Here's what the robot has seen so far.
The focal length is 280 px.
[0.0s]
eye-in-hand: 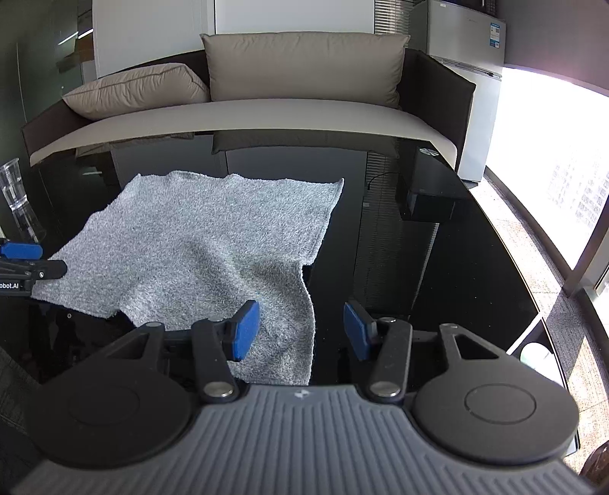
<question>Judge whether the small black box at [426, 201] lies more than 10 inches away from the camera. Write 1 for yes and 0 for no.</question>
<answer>1</answer>
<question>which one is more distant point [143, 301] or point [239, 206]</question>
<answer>point [239, 206]</answer>
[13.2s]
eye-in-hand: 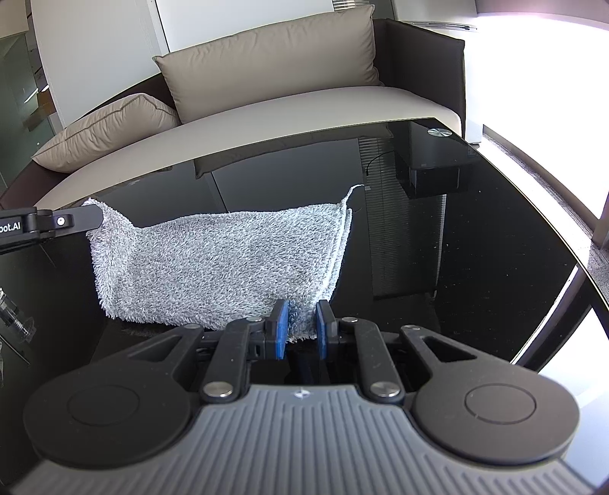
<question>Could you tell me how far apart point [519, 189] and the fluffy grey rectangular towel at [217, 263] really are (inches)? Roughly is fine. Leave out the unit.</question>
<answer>12</answer>
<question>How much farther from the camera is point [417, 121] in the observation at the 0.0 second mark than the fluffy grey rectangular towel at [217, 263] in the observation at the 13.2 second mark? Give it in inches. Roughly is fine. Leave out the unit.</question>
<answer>26</answer>
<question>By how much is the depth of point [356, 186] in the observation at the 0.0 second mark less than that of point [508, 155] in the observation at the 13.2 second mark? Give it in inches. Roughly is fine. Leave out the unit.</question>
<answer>33</answer>
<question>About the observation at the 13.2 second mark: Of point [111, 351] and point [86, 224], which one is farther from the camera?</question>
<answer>point [111, 351]</answer>
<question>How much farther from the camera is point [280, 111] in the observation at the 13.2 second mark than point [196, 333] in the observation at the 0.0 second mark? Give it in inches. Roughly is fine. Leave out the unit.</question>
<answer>28</answer>
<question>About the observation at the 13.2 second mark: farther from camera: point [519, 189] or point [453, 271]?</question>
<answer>point [519, 189]</answer>
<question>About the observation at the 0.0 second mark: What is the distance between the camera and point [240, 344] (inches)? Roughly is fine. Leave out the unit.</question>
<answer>4</answer>
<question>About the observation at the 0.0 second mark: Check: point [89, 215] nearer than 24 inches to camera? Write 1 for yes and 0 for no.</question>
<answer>1</answer>
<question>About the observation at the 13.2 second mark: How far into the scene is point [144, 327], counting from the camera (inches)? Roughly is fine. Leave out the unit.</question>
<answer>7</answer>
